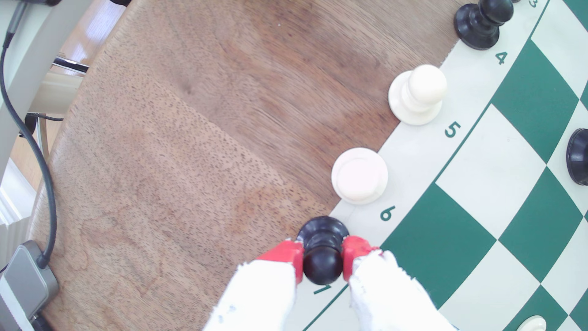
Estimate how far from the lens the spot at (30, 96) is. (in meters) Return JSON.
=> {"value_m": 0.16}
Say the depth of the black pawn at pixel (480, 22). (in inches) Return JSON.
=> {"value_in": 4}
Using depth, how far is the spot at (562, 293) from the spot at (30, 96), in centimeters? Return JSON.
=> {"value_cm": 31}
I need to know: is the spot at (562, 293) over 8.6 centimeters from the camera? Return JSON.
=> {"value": true}
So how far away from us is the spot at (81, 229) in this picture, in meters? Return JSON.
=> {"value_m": 0.14}
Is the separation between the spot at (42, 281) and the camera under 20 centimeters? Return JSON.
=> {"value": true}
